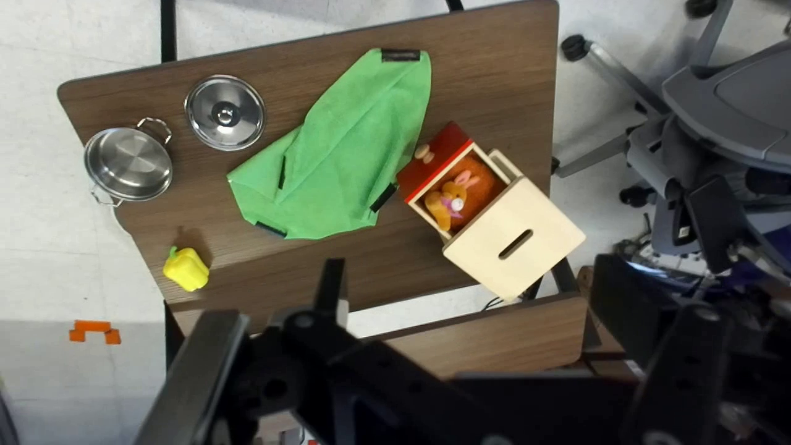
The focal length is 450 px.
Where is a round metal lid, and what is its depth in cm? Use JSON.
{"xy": [225, 112], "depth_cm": 57.9}
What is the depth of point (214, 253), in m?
0.683
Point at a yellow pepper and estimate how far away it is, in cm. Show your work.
Pixel: (186, 271)
Endpoints: (168, 255), (208, 282)
Span in pixels = √((208 − 168)² + (282 − 255)²) = 48 px
Physical span ≈ 6.7 cm
Depth = focal length × physical span ÷ span in pixels = 450 × 6.7 ÷ 48 = 62.8 cm
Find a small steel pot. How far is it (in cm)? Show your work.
Pixel: (128, 163)
Endpoints: (123, 127), (140, 200)
Span in pixels = √((140 − 123)² + (200 − 127)²) = 75 px
Physical span ≈ 9.4 cm
Depth = focal length × physical span ÷ span in pixels = 450 × 9.4 ÷ 75 = 56.4 cm
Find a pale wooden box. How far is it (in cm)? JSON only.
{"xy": [516, 235], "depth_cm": 56.3}
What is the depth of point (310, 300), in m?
0.748
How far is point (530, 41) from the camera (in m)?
0.590
